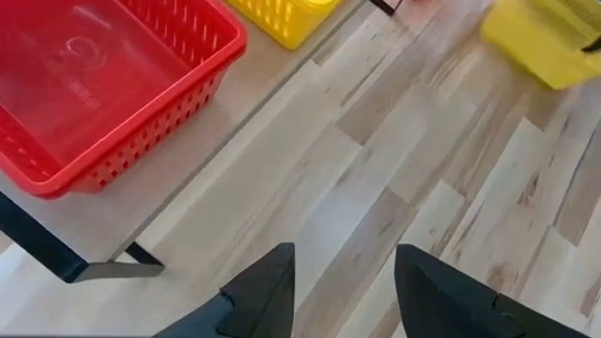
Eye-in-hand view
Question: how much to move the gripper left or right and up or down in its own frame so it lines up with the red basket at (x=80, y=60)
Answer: 146 millimetres left, 53 millimetres up

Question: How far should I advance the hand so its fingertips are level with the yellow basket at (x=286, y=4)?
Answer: 147 millimetres

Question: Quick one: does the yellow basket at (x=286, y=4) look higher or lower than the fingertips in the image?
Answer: higher

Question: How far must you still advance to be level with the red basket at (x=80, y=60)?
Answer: 136 millimetres

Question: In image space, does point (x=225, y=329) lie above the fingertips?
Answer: no

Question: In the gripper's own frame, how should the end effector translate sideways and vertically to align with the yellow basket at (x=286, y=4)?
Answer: 28 millimetres left, 83 millimetres up

